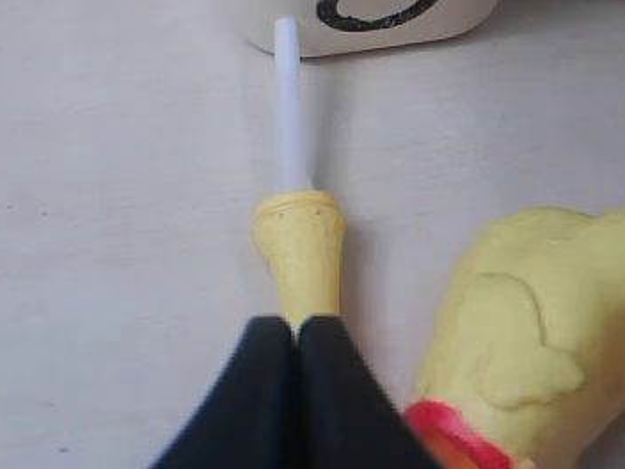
> Give me the depth of the point at (185,389). [centimeters]
That's 36.2 cm.
> Estimate how far from the lens the point at (224,98) is. [centimeters]
It's roughly 43.5 cm from the lens.
> Pick the nearer of the point at (84,411) and the point at (213,91).
That's the point at (84,411).
> the depth at the point at (380,212), in centimeters?
It's roughly 41.0 cm from the lens.
> Which is at less depth: the point at (224,263) or the point at (139,38)?
The point at (224,263) is nearer.
> what is distance between the point at (224,263) and the point at (213,91)
[centimeters]
roughly 9.7 cm
